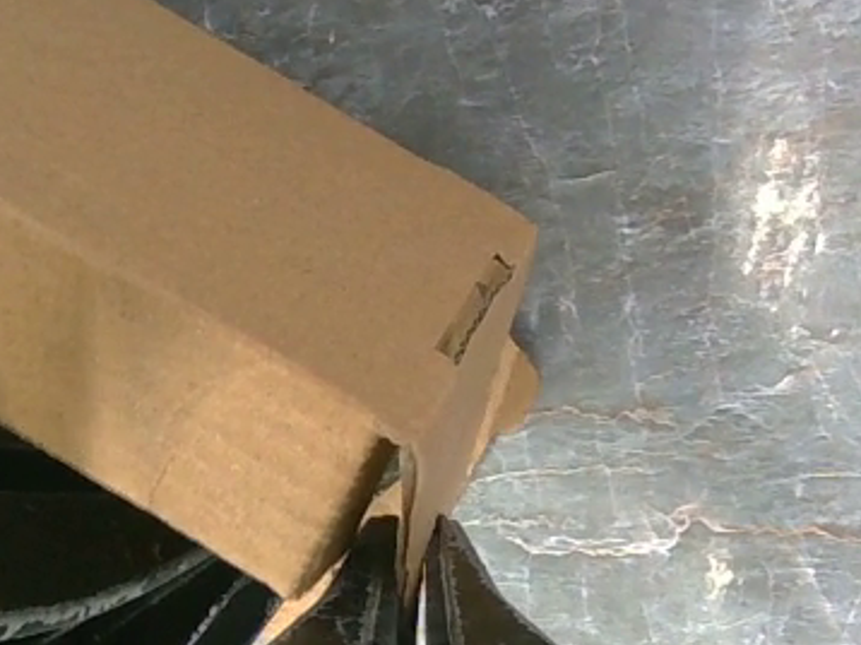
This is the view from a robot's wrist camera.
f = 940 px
How far away does the box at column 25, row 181 sit from the point where this was shot? No need to be exact.
Close to 0.10 m.
Give the lateral move that would center the gripper on the box. No need to be exact.
0.04 m left or so.
